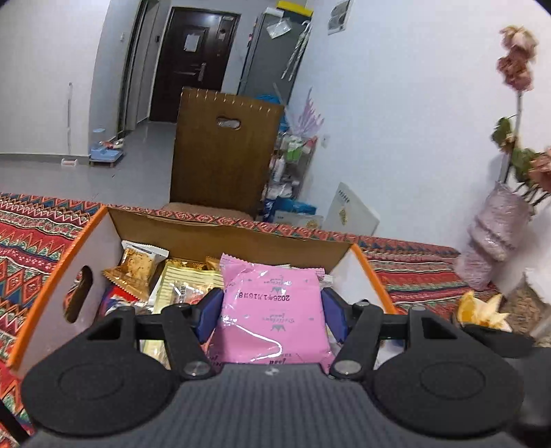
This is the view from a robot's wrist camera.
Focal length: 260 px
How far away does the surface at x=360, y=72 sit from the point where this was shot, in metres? 1.27m.
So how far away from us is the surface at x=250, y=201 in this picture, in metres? 1.02m.
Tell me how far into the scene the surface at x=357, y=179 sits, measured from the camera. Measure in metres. 1.25m.
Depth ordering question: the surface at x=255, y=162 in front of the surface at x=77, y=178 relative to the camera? Yes.
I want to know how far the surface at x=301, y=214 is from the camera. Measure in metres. 1.56m.
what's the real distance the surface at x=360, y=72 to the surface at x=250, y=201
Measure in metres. 1.03m.
